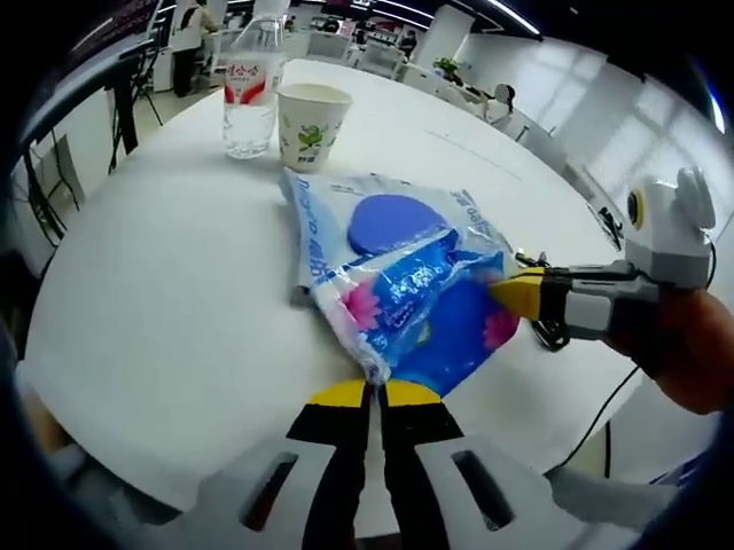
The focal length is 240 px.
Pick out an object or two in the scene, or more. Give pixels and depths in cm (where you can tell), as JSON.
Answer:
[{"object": "flat white bag", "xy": [344, 212], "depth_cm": 19.9}, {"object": "paper cup", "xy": [312, 124], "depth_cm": 17.8}, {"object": "blue pack", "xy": [419, 315], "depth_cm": 14.4}, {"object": "white table", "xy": [161, 275]}, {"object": "water bottle", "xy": [250, 92]}]

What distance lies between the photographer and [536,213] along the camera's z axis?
412 mm

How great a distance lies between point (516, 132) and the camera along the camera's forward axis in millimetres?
2526

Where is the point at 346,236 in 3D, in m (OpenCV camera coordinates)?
(-0.022, -0.030, 0.188)

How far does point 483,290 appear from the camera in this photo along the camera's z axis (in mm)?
168

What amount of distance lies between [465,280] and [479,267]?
0.056ft

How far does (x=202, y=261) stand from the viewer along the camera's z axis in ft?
0.462

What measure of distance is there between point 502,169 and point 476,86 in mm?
5119

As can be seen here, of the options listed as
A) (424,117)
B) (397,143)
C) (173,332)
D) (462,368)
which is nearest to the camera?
(173,332)

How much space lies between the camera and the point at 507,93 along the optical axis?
199.8cm

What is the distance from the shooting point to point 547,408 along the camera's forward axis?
6.55 inches

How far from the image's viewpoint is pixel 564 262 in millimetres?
345

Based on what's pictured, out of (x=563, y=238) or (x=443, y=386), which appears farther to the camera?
(x=563, y=238)

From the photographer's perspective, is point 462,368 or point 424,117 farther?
point 424,117

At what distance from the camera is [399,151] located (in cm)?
32.6

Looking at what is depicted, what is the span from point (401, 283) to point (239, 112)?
0.702 ft

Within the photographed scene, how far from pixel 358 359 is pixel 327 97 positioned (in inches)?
9.62

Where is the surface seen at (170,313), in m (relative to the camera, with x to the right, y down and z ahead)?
(-0.132, 0.025, 0.114)
